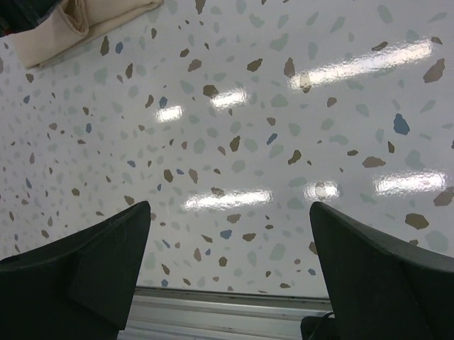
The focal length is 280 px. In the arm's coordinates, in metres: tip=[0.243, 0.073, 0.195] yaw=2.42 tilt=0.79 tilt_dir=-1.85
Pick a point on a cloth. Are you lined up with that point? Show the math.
Cloth: at (78, 21)
Where the gripper would land if lowered straight down: (296, 164)
Offset right in the picture ≈ -0.281 m
Offset up in the picture ≈ 0.177 m
Picture right, in the arm's axes = (cos(yaw), sin(yaw)) = (cos(2.42), sin(2.42)) = (-0.751, 0.661)
Picture up, in the arm's axes = (-sin(yaw), cos(yaw)) = (-0.661, -0.751)
Move = offset right × picture right + offset up × picture up = -0.281 × (-0.751, 0.661) + 0.177 × (-0.661, -0.751) = (0.094, -0.319) m
Target = tip + move = (0.243, 0.073) + (0.094, -0.319) = (0.337, -0.246) m
Distance to move = √(0.094² + (-0.319)²) = 0.333 m
Lined up (within 0.02 m)? 0.333 ≥ 0.02, so no
